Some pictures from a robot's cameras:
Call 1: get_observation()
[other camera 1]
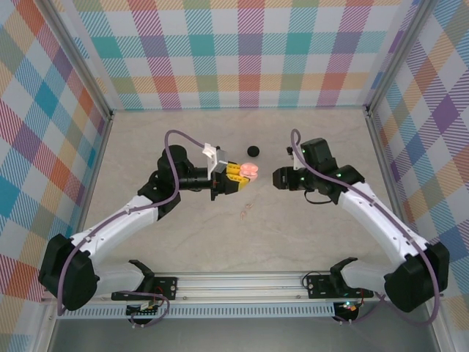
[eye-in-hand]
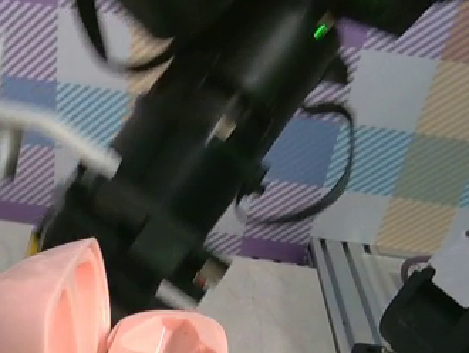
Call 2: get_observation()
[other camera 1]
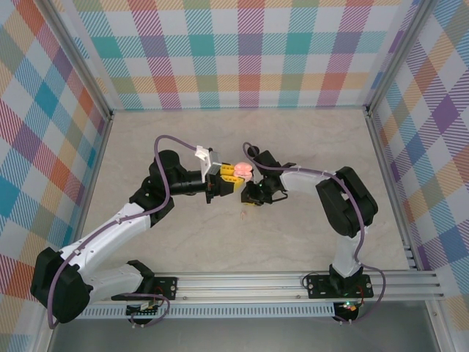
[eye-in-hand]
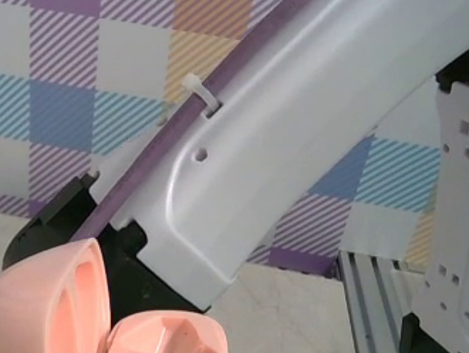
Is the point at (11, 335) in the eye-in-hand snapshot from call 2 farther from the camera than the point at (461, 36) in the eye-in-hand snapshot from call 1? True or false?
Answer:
false
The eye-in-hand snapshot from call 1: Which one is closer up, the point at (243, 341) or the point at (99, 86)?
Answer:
the point at (243, 341)
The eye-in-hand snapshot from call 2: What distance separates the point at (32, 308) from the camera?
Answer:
~0.066 m
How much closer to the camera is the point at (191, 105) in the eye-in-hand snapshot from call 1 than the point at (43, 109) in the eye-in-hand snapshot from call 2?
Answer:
0.509 m
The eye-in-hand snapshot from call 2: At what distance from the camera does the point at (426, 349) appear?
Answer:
~0.428 m
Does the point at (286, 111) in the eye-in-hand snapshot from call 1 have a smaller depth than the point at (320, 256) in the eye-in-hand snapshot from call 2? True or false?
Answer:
true
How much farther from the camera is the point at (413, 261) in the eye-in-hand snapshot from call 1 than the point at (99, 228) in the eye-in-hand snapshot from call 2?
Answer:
0.518 m
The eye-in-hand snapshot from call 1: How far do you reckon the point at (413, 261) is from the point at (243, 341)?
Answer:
~0.274 m
